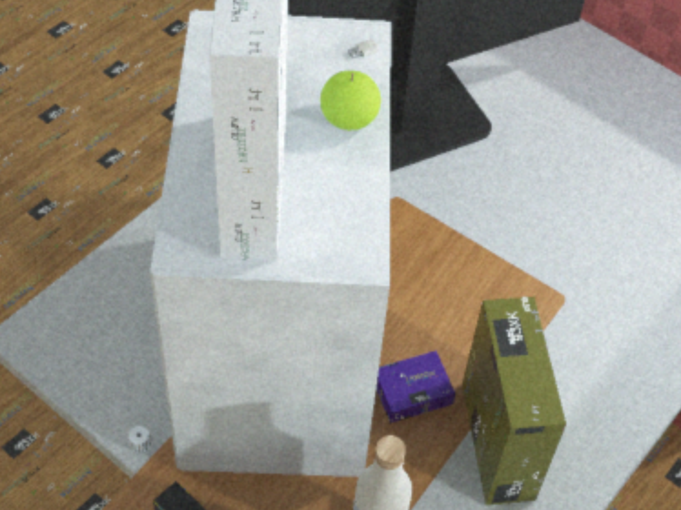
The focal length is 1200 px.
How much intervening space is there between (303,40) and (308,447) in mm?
466

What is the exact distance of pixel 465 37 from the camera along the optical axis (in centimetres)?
171.7

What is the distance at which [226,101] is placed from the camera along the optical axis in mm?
968

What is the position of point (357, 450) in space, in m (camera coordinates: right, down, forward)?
(0.020, 0.227, 1.413)

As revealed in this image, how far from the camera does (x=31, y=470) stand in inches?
93.93

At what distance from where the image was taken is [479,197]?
1.729 meters

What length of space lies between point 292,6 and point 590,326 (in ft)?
1.899

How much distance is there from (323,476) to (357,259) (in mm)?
410

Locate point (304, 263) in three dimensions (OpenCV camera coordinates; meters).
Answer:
(-0.034, 0.008, 1.148)

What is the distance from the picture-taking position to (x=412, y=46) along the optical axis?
1.636m

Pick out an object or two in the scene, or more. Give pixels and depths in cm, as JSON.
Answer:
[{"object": "bottle", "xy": [383, 501], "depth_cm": 128.3}, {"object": "box", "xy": [414, 387], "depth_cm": 151.0}]

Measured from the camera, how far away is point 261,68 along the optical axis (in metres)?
0.937

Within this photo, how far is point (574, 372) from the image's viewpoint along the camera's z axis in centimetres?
156.6

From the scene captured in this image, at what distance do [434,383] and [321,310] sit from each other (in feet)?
1.253

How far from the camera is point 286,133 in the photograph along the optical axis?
124.2 cm
